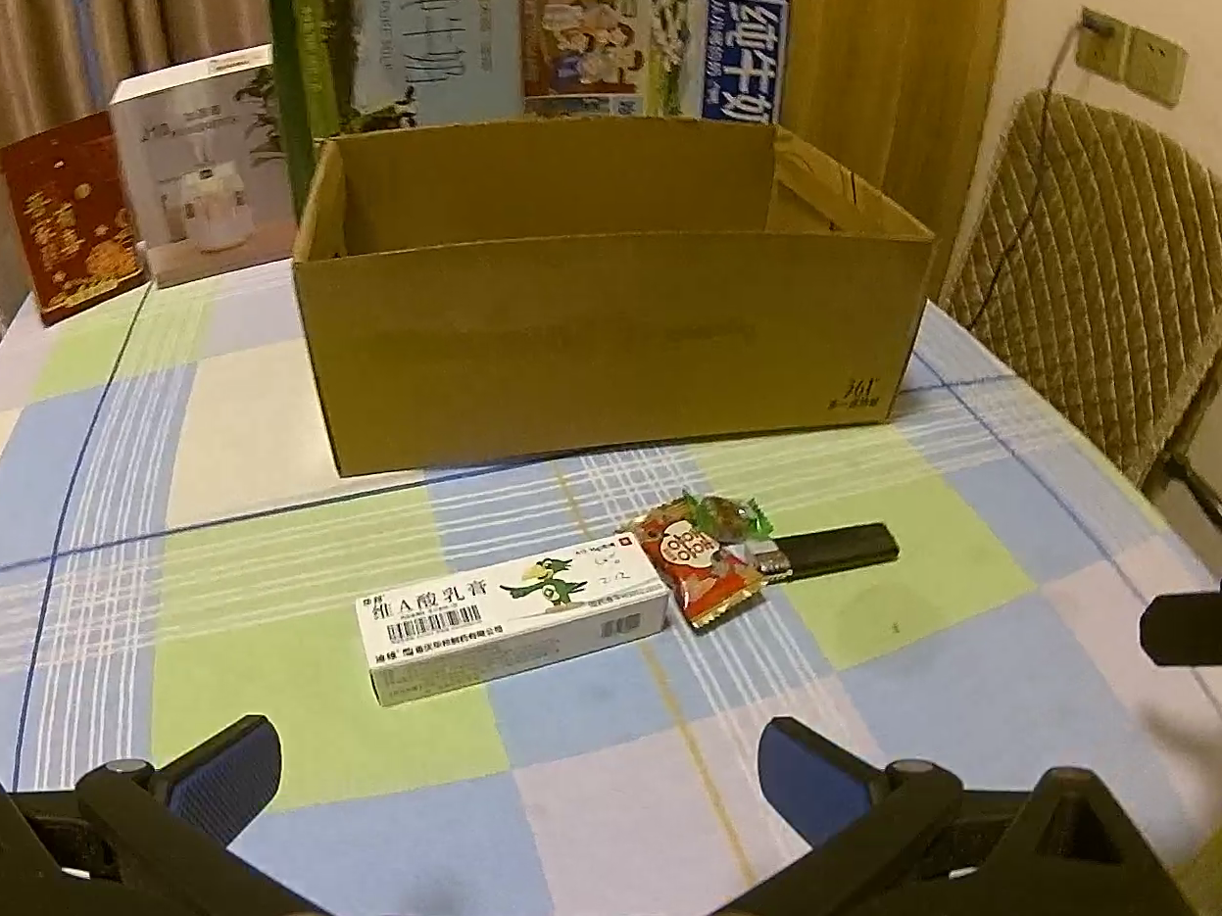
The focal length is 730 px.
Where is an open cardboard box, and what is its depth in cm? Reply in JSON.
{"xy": [610, 356], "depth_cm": 35.4}
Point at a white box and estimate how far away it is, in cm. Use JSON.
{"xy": [198, 179], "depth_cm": 50.2}
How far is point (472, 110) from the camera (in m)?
0.542
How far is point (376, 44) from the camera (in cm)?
47.2
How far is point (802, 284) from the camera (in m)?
0.336
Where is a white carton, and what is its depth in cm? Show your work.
Pixel: (516, 630)
Opposite edges: (364, 654), (661, 581)
Apparent size = √((661 - 364)² + (654 - 581)²) = 306 px
Actual size ≈ 12.5 cm
Distance = focal length × actual size / apparent size = 730 × 12.5 / 306 = 29.8 cm
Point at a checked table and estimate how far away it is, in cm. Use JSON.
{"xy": [149, 532], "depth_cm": 36.3}
